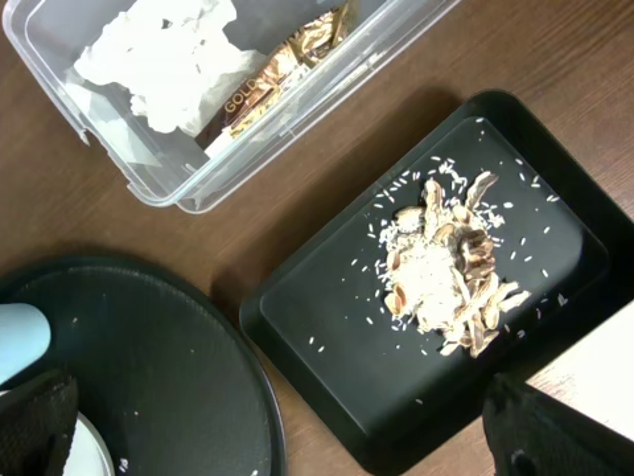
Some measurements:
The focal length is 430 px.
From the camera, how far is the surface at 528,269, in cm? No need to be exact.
36 centimetres

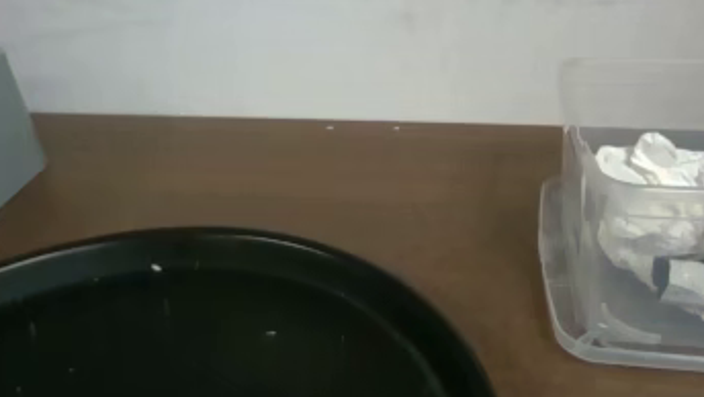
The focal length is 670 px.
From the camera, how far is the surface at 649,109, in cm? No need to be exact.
53 centimetres

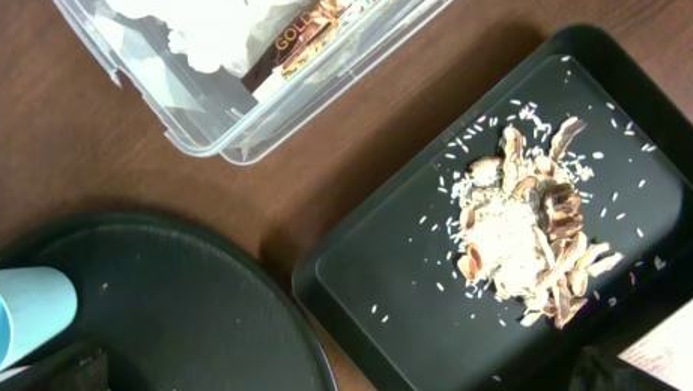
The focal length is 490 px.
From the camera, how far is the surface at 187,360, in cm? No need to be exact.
40 centimetres

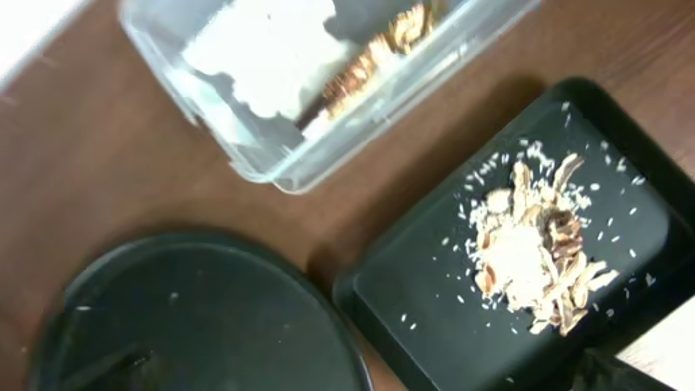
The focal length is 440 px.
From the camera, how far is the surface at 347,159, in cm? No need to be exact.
41 centimetres

